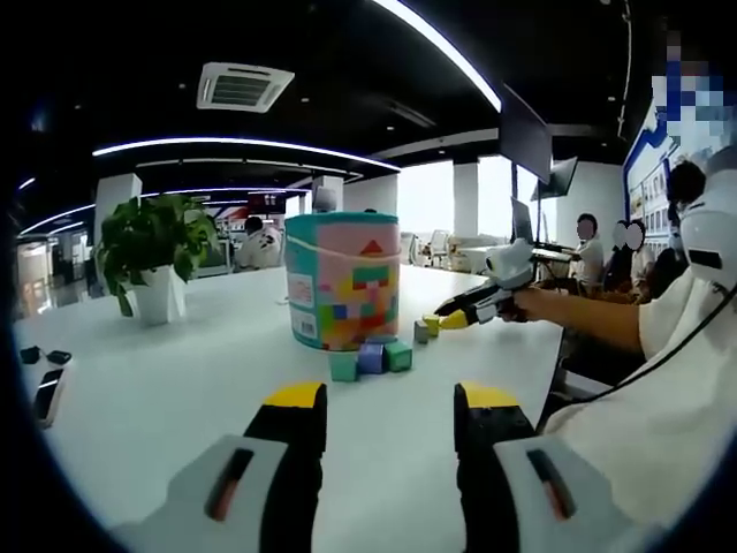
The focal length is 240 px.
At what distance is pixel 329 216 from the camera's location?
1.023 feet

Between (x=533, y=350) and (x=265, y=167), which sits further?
(x=265, y=167)

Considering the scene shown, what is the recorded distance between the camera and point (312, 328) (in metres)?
0.352

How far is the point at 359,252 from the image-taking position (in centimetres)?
32.8

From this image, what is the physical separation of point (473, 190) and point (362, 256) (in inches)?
199.35

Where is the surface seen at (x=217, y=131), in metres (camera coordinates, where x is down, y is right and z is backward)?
(-2.383, -2.696, -2.665)

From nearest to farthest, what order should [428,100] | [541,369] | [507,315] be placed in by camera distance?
[541,369] < [507,315] < [428,100]

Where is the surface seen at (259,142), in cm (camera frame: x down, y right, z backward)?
(-215.7, -195.8, -299.7)

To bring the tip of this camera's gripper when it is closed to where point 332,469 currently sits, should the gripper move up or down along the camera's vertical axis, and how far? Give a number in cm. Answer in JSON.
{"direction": "down", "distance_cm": 10.0}

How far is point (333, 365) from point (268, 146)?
5267 mm

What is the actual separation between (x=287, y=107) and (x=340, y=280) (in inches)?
144.55

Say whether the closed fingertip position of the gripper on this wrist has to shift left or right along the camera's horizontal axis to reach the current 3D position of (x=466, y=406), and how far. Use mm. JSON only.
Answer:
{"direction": "right", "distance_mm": 39}

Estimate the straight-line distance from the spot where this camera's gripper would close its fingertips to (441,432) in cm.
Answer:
12.6

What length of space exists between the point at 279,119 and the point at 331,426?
4140 millimetres

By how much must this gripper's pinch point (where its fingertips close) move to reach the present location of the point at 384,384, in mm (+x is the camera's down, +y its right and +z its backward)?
(74, 1, -150)

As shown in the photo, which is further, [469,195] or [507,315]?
[469,195]

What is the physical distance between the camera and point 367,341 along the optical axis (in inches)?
13.10

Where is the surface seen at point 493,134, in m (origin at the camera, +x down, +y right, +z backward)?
(-2.771, 2.057, -3.690)

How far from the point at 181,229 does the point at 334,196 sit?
11.493 ft

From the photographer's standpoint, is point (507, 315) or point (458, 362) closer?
point (458, 362)

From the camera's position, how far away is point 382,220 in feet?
1.103

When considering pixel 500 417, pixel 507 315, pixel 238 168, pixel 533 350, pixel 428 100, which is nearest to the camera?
pixel 500 417

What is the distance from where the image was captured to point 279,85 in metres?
1.670

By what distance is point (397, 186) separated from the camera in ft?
18.529

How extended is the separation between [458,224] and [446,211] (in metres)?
0.424

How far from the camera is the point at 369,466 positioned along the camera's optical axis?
0.508 feet

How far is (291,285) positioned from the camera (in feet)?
1.176
